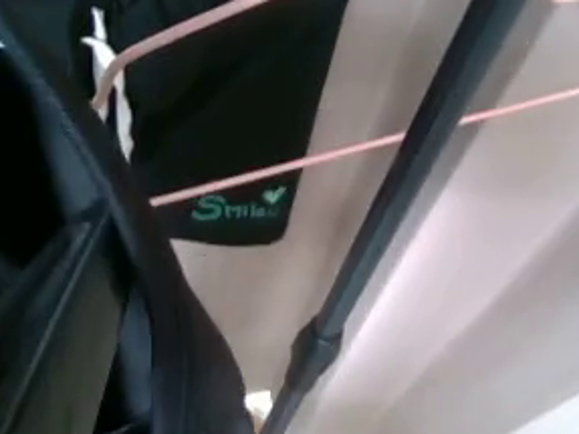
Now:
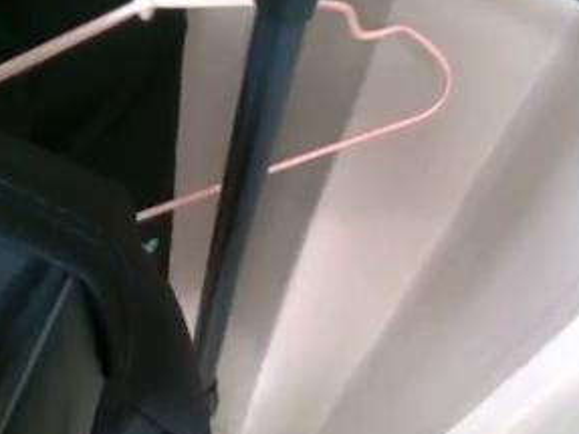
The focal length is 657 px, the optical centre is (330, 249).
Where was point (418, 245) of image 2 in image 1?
[540, 226]
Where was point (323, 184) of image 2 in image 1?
[463, 155]
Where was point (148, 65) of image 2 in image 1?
[314, 14]
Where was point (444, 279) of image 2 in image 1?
[562, 264]
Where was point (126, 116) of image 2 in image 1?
[283, 62]
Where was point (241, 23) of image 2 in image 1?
out of view
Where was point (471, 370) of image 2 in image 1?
[575, 359]
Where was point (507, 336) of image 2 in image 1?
out of view
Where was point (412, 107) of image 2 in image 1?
[569, 84]
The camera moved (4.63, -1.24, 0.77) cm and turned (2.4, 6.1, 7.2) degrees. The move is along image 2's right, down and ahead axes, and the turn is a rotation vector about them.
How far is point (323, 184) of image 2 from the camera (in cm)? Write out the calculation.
Same point in image 1: (463, 155)
Lens distortion: small
Corrected for the turn = (463, 155) rotated by (-2.4, -6.1, -7.2) degrees = (380, 173)
Disparity in x = 380 - 323 = 57 px
Pixels from centre = 380 - 330 = 50 px
Depth = (focal length * move right - pixels from centre * move ahead) / disparity = (657 * 4.63 - 50 * 0.77) / 57 = (3041.91 - 38.5) / 57 = 3003.41 / 57 = 52.7 cm
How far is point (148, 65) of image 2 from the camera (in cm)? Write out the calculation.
Same point in image 1: (314, 14)
Lens distortion: small
Corrected for the turn = (314, 14) rotated by (-2.4, -6.1, -7.2) degrees = (217, 50)
Disparity in x = 217 - 148 = 69 px
Pixels from centre = 217 - 330 = -113 px
Depth = (focal length * move right - pixels from centre * move ahead) / disparity = (657 * 4.63 - (-113) * 0.77) / 69 = (3041.91 - (-87.01)) / 69 = 3128.92 / 69 = 45.3 cm
